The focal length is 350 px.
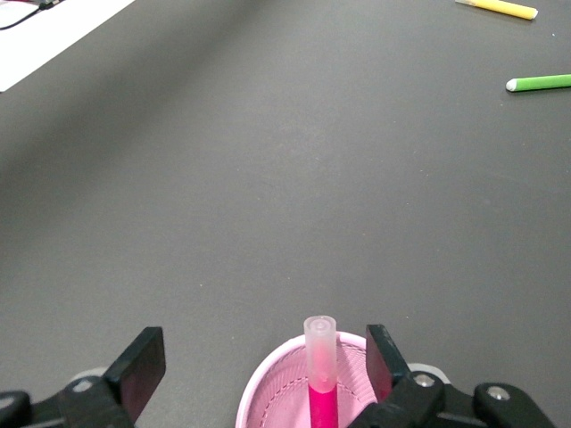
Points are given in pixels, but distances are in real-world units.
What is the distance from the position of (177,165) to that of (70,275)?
147mm

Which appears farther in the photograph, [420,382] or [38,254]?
[38,254]

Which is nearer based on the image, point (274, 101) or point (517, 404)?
point (517, 404)

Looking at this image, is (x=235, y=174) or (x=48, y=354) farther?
(x=235, y=174)

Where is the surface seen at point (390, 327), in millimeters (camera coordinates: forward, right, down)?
(276, 82, 88)

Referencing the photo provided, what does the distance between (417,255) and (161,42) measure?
473mm

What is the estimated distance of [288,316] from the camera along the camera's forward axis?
279mm

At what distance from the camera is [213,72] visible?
18.56 inches

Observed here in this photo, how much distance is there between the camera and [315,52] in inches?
19.93

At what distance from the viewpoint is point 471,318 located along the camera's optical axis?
0.921 ft

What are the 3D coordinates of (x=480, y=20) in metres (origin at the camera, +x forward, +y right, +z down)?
(0.571, 0.320, -0.328)

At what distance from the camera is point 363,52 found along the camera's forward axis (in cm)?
50.9

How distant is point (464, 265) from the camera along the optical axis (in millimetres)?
309

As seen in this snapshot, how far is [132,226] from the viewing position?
32.6 centimetres

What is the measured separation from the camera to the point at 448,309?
285mm

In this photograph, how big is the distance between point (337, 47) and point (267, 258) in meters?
0.37

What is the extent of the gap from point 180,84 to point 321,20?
0.876 feet
